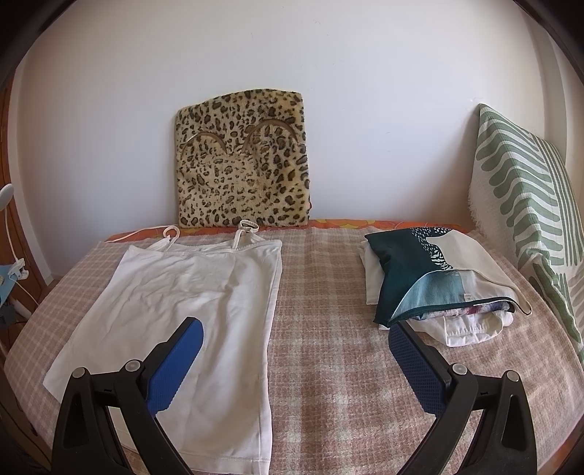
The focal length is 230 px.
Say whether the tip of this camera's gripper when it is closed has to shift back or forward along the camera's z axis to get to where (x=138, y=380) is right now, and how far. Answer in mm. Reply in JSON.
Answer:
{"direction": "back", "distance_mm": 76}

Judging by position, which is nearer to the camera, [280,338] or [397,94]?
[280,338]

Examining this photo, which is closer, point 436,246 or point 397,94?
point 436,246

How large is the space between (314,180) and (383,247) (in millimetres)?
329

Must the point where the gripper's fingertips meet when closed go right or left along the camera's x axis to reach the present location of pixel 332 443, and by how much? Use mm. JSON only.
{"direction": "right", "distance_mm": 30}

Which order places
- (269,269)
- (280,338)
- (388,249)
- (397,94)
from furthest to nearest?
(397,94) > (269,269) > (388,249) > (280,338)

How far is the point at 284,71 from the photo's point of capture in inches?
17.02

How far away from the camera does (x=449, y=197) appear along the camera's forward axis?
0.530 m

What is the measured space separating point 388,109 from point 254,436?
26.12 inches

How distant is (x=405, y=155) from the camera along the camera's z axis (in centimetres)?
50.5

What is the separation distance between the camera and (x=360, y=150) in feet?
1.709

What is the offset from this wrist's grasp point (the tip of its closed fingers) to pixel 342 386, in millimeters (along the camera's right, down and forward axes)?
(44, 90, 52)

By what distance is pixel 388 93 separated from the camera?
0.432 meters

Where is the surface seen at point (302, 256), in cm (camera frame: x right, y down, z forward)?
(1.4, 0.8, 40.6)

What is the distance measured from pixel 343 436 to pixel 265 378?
3.68 inches

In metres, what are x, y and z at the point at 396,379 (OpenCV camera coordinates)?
(0.100, 0.125, 0.179)

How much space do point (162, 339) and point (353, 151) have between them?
1.855ft

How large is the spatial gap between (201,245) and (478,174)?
78.0 centimetres

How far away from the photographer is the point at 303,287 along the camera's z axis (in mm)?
328

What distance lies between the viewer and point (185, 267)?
382 mm

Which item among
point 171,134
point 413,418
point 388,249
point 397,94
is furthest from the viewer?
point 171,134

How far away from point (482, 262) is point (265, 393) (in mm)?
351

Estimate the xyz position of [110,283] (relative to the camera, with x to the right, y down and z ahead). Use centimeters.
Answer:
(-37.7, 6.4, 34.4)

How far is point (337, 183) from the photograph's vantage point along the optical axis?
568mm

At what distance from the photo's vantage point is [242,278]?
1.171ft

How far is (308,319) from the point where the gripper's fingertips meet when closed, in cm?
15.1

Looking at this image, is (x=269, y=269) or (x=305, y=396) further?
(x=269, y=269)
